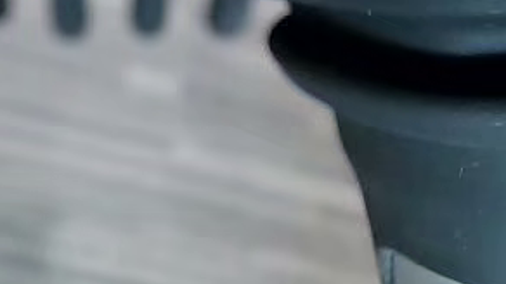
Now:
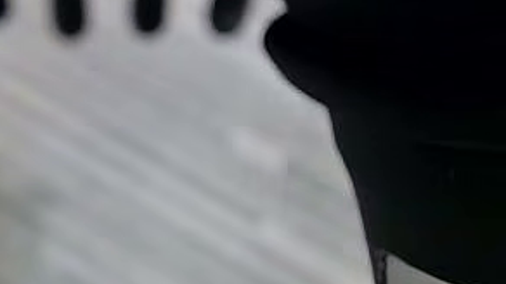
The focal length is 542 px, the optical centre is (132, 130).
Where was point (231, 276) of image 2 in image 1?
[153, 209]
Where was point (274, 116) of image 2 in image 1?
[154, 50]
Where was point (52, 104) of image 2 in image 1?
out of view
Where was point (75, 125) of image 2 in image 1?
out of view
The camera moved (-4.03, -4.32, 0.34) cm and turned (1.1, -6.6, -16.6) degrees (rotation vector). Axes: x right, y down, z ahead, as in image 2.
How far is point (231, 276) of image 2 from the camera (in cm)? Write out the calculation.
Same point in image 1: (153, 209)
Lens distortion: small
With the camera's turn undone = (153, 209) rotated by (-1.1, 6.6, 16.6) degrees = (190, 232)
Parallax in y = 232 - 276 = -44 px
Pixels from centre = 232 - 130 = 102 px
Depth = (focal length × move down - pixels from centre × move ahead) / parallax = (542 × (-4.32) - 102 × 0.34) / (-44) = (-2341.44 - 34.68) / (-44) = -2376.12 / (-44) = 54.0 cm
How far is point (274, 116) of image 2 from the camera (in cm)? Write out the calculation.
Same point in image 1: (154, 50)
Lens distortion: small
With the camera's turn undone = (154, 50) rotated by (-1.1, 6.6, 16.6) degrees = (237, 78)
Parallax in y = 78 - 116 = -38 px
Pixels from centre = 78 - 130 = -52 px
Depth = (focal length × move down - pixels from centre × move ahead) / parallax = (542 × (-4.32) - (-52) × 0.34) / (-38) = (-2341.44 - (-17.68)) / (-38) = -2323.76 / (-38) = 61.2 cm
